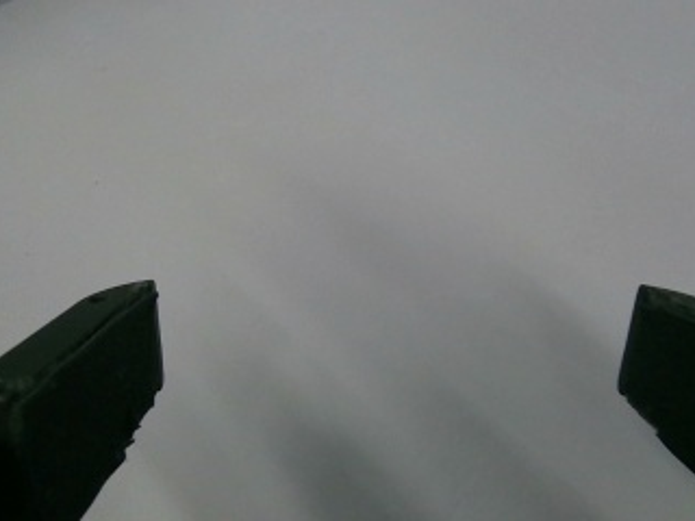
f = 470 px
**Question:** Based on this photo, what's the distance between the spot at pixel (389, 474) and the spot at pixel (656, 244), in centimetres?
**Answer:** 11.5 centimetres

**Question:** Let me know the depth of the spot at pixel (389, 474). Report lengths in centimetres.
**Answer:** 12.2 centimetres

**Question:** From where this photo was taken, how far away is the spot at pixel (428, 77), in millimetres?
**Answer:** 207 millimetres

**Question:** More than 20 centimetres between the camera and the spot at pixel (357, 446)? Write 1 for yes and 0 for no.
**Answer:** 0

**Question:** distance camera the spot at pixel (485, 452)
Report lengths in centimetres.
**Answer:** 12.3 centimetres

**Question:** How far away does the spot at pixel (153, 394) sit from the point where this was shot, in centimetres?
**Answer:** 8.2 centimetres

